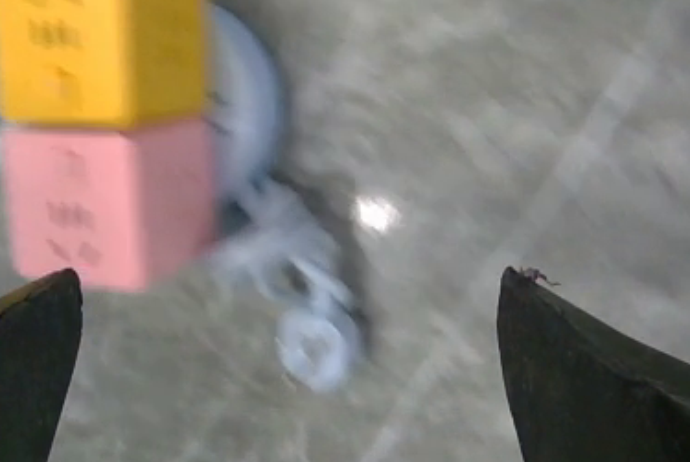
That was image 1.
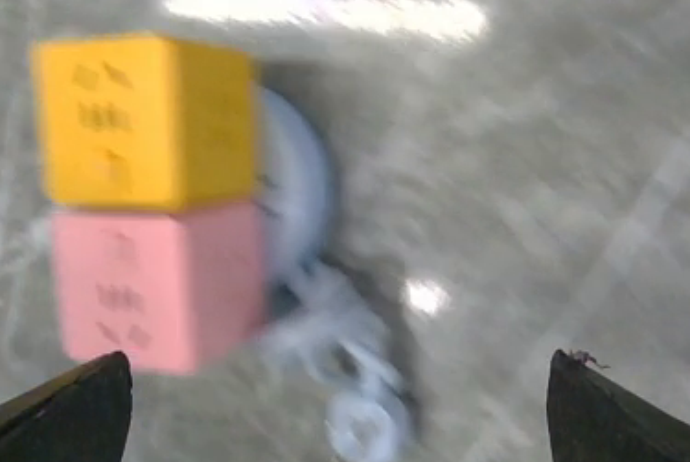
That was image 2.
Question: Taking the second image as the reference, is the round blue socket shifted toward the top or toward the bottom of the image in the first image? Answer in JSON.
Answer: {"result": "toward the top"}

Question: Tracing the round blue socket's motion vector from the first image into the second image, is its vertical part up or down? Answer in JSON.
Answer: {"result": "down"}

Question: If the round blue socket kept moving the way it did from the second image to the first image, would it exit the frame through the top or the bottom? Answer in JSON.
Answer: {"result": "the top"}

